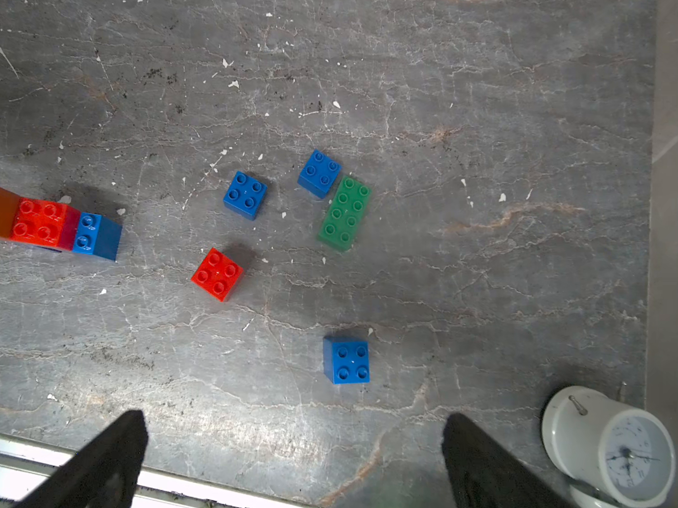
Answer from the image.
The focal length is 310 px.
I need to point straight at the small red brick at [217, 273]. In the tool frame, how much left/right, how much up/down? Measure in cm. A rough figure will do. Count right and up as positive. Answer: [-7, -4]
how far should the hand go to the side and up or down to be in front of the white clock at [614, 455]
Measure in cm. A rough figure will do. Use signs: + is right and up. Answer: [+27, -17]
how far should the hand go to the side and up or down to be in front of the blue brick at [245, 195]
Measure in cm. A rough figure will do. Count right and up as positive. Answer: [-5, +0]
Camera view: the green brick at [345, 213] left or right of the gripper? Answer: right
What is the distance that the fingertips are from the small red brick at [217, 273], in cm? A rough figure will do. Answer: 18
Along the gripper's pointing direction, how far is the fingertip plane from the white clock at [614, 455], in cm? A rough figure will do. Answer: 10
